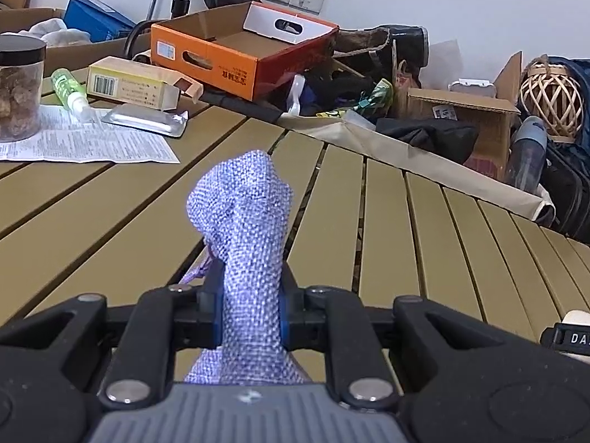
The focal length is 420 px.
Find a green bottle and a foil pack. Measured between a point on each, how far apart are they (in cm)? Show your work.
Green bottle: pixel (69, 88), depth ≈ 46.5 cm
Foil pack: pixel (146, 121), depth ≈ 46.9 cm
Difference in the image plane ≈ 10.8 cm
Depth difference = 46.9 - 46.5 = 0.4 cm
Total distance = sqrt(difference in the image plane^2 + depth difference^2) = sqrt(10.8^2 + 0.4^2) = 10.8 cm
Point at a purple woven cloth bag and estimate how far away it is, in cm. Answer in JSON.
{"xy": [246, 218], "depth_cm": 13.6}
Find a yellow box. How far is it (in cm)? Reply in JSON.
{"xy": [135, 82], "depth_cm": 51.6}
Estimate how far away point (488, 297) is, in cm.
32.4
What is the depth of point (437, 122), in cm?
60.2
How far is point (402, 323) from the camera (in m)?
0.085
